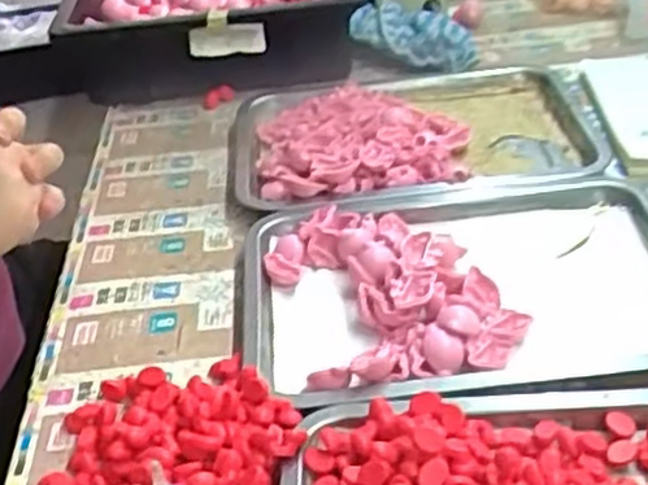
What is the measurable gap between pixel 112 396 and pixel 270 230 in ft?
0.644

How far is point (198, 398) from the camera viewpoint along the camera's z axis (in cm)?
52.4

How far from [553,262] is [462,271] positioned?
0.251 feet

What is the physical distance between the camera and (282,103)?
0.913 metres

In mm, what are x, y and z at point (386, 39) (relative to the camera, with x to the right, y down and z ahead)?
(74, -241, 1036)

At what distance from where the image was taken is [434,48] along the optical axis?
3.233 feet

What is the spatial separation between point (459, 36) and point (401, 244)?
436mm

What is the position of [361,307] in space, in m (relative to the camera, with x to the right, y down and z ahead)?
(0.026, 0.046, 0.610)

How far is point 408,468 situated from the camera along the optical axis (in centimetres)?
45.1

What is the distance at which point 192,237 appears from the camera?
0.726 metres

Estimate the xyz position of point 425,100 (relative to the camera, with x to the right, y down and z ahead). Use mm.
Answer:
(105, -148, 905)

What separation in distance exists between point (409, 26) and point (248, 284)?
0.510m

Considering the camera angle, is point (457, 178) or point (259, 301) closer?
point (259, 301)

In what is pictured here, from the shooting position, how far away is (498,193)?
29.03 inches

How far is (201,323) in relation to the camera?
2.068ft

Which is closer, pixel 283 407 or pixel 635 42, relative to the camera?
pixel 283 407

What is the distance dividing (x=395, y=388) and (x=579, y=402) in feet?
0.361

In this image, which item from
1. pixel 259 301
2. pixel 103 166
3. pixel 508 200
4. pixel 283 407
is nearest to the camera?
pixel 283 407

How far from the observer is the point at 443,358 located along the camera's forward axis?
0.555 metres

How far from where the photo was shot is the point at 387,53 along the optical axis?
1.026 m

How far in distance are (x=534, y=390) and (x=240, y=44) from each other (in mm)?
534

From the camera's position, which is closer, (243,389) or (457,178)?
(243,389)

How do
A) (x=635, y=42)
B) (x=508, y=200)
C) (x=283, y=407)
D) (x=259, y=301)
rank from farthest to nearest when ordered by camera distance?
1. (x=635, y=42)
2. (x=508, y=200)
3. (x=259, y=301)
4. (x=283, y=407)
